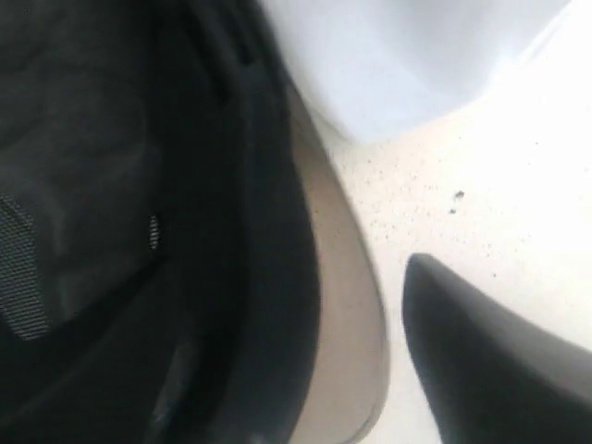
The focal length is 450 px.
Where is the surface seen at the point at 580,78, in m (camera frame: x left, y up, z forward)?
(-0.176, 0.076, 0.283)

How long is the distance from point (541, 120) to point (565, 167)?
32mm

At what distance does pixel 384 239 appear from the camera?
259 mm

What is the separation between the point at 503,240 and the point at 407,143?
81 mm

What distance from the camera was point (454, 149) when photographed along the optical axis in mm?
269

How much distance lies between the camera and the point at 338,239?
0.835ft

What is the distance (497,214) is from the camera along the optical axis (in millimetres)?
271

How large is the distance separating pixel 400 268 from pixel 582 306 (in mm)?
116

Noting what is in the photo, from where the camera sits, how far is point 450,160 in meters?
0.269

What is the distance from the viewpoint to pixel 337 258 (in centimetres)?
25.3

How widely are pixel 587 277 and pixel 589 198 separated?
0.048 metres

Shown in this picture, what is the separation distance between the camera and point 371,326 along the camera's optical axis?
255 mm

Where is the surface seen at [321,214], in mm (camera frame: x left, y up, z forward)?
(-15, -7, 254)

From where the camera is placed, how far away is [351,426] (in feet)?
0.827

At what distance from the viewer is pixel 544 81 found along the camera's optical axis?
0.279 metres

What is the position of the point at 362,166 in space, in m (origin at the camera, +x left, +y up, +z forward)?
(-0.039, 0.020, 0.260)

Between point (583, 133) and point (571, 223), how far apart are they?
56 mm
